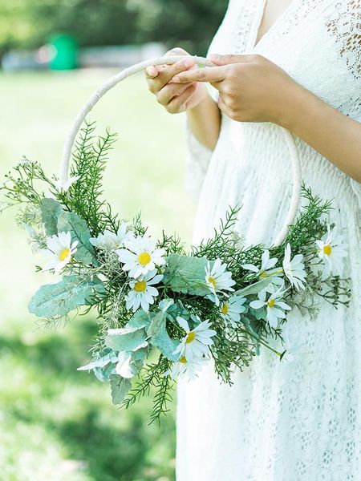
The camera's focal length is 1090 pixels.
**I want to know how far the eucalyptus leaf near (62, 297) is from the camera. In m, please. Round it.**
1.4

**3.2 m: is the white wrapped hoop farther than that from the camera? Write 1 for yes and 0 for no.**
0

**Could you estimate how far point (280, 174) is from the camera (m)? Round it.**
1.6

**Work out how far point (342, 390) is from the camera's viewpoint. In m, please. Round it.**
1.6

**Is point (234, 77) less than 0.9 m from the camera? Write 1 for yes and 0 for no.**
0

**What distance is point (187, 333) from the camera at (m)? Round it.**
1.4

